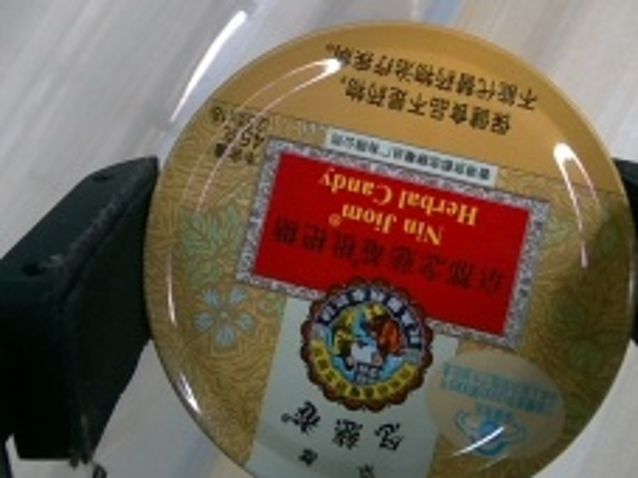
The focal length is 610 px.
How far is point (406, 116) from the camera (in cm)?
8.2
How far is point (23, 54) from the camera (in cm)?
24.4
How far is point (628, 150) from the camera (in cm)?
23.8
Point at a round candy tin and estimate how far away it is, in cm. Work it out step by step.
Pixel: (389, 271)
Edge pixels: (147, 257), (633, 257)
Size in pixels = 633 - 147 = 486 px
Actual size ≈ 6.5 cm
Distance from the camera = focal length · actual size / size in pixels = 610 · 6.5 / 486 = 8.2 cm
